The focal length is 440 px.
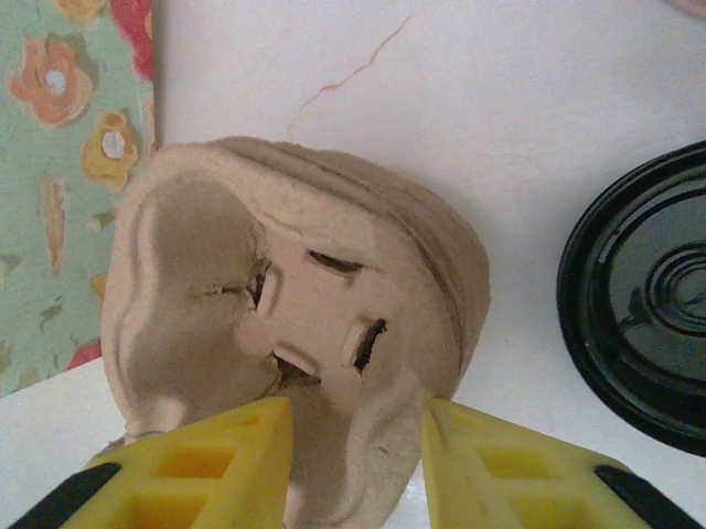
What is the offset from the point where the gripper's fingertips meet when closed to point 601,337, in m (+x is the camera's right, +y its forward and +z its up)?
(0.077, 0.040, 0.011)

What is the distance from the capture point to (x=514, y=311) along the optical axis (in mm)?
177

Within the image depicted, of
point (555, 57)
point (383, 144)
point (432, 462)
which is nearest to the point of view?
point (432, 462)

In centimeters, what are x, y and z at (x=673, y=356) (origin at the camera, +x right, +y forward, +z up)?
(10.2, 13.6, -2.9)

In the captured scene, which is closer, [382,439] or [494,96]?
[382,439]

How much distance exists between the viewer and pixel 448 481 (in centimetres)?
7.1

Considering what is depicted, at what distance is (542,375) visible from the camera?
0.576 feet

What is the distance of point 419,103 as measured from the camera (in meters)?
0.183

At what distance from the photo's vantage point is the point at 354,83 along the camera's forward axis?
19.3cm

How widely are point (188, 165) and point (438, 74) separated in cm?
11.8

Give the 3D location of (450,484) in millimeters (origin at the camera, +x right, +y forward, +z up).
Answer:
(16, 69, -35)

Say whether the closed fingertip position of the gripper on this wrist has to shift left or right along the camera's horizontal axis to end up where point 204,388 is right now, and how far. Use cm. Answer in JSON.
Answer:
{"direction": "left", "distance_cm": 4.9}

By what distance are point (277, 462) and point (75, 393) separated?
291mm

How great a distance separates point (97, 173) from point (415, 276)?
0.590 ft

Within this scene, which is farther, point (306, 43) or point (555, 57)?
point (306, 43)

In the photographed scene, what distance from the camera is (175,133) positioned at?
0.779ft

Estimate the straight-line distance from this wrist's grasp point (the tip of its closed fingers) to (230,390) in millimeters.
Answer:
63

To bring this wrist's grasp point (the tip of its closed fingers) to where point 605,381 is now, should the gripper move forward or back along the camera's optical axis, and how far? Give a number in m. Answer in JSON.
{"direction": "forward", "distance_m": 0.037}

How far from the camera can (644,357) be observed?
0.138m

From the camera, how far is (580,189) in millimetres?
162

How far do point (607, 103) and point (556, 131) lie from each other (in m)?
0.019

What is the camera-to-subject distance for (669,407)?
0.128m

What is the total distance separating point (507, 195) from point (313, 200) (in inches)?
4.21

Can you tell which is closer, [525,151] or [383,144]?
[525,151]

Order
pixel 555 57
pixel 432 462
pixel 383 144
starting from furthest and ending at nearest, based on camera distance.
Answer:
1. pixel 383 144
2. pixel 555 57
3. pixel 432 462

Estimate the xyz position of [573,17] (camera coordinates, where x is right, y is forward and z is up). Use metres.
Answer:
(0.081, 0.156, 0.090)

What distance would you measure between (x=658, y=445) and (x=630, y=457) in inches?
0.43
